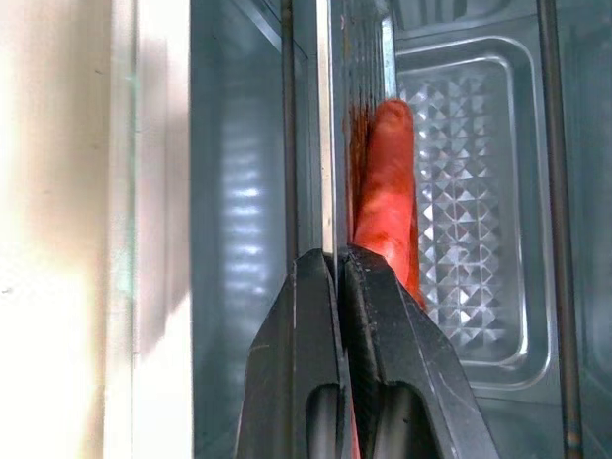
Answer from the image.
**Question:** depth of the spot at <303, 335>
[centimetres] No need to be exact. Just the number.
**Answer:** 6

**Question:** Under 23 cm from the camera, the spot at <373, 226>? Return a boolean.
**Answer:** true

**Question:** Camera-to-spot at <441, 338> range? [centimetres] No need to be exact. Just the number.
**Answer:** 7

